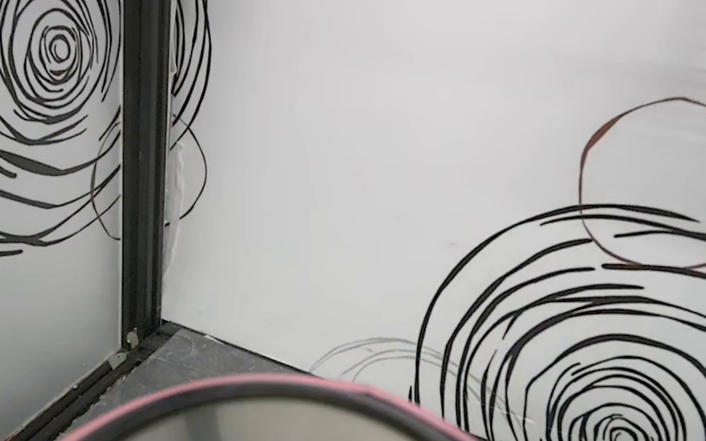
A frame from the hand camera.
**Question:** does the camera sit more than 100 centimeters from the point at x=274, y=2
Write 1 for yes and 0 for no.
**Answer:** 0

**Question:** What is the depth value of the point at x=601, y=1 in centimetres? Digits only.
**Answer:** 42.0

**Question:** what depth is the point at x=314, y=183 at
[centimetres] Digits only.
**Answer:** 51.3

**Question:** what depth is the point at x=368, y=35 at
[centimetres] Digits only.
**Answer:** 46.7

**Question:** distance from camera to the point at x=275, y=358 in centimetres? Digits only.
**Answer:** 55.9

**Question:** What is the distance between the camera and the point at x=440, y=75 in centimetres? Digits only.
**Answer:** 46.2

